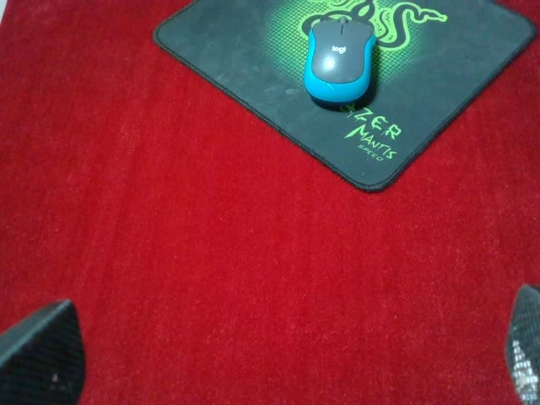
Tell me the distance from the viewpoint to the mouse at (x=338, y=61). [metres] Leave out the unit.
0.417
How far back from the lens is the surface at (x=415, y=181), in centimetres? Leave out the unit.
40.1
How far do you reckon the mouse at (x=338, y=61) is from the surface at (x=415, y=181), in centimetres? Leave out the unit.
11.6
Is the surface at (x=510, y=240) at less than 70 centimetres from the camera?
yep
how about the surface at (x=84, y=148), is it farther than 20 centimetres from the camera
yep
